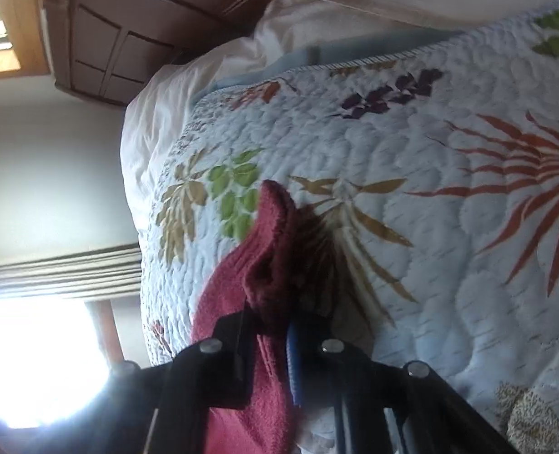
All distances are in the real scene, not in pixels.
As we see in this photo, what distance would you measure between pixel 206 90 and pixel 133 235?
1577mm

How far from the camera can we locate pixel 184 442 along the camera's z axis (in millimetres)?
44

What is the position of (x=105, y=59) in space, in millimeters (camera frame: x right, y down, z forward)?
(-560, -545, 653)

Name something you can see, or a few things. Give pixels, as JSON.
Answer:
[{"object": "red sleeve cuff", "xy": [269, 241]}]

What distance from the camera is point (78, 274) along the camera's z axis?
1454 mm

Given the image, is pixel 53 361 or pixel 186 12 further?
pixel 53 361

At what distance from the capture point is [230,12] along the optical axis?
0.41 meters

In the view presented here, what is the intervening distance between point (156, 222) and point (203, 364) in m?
0.28

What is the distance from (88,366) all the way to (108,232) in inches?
51.33

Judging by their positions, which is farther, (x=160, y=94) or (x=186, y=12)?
(x=160, y=94)

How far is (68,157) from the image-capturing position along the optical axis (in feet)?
4.56

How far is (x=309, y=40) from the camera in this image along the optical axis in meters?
0.24

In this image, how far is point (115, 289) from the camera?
1.62 metres

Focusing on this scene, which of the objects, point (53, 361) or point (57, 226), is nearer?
point (57, 226)

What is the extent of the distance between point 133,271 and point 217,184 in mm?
1777

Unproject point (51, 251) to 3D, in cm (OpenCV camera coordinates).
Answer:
(-147.8, 16.5, 136.4)

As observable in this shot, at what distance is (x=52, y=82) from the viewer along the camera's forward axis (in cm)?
95.9

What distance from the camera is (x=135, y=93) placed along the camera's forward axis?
3.106ft
